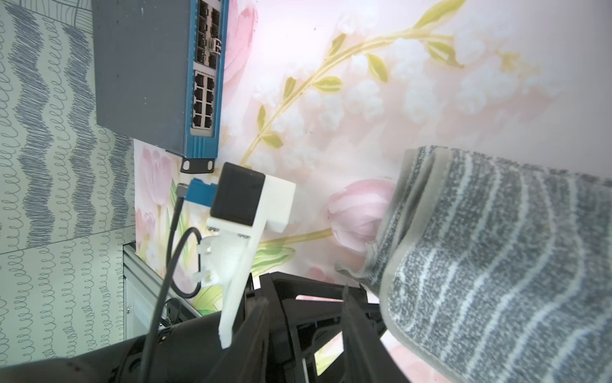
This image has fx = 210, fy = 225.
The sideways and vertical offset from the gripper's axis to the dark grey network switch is 21 centimeters left and 9 centimeters up.
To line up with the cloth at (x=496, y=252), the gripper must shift right.
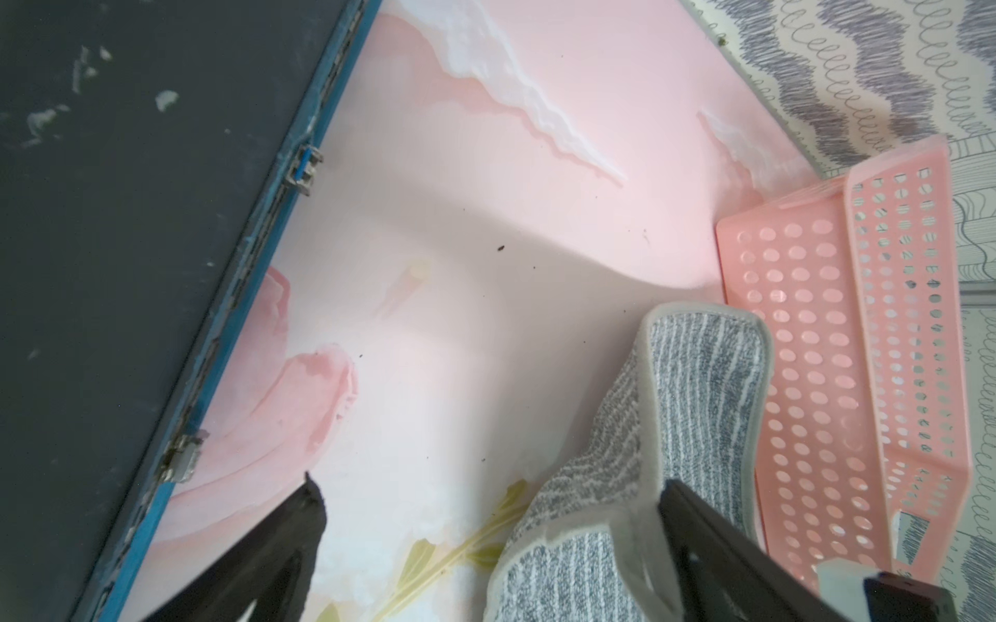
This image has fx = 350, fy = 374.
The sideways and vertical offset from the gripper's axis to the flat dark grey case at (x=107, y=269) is 10 centimeters left and 6 centimeters up.
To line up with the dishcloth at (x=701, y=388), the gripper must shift right.
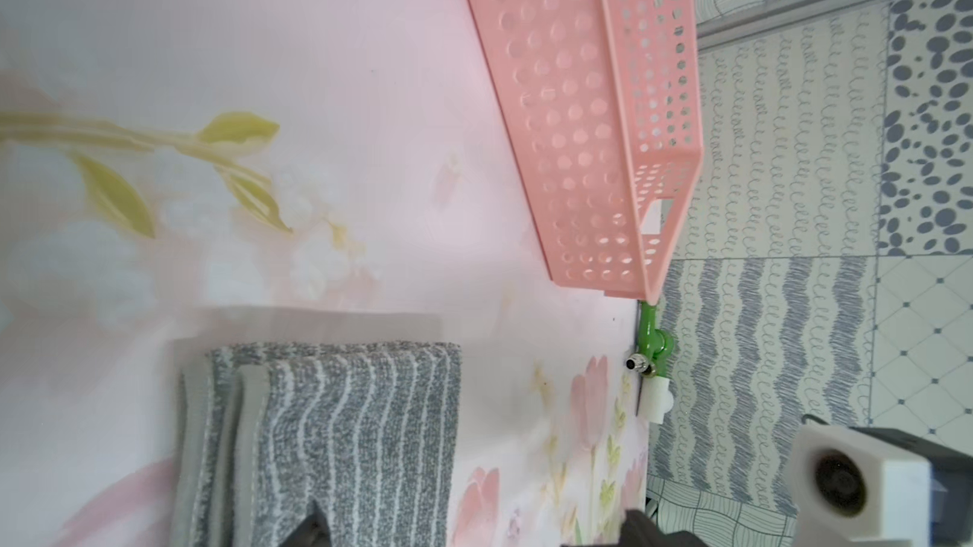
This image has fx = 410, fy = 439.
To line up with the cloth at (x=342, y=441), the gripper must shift left.
